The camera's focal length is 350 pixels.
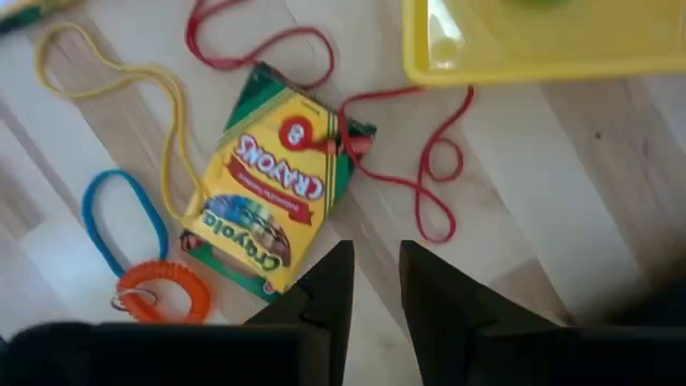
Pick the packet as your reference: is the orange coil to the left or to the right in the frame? left
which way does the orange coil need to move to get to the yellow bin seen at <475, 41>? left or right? right
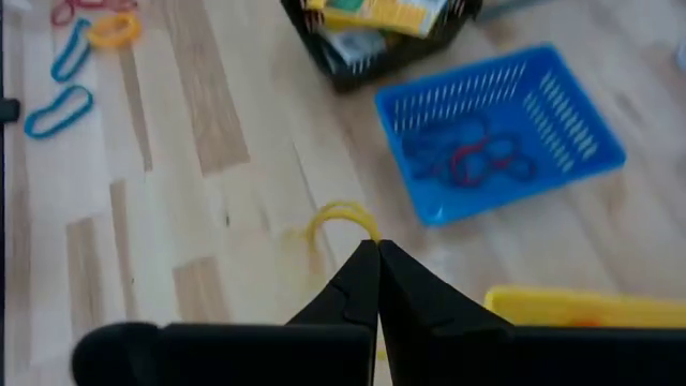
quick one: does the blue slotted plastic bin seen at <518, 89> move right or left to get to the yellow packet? left
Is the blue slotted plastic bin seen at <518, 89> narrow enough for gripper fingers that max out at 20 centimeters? yes
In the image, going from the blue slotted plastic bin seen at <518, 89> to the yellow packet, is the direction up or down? up
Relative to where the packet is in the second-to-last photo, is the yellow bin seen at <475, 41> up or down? up
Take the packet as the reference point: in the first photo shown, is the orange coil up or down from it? down
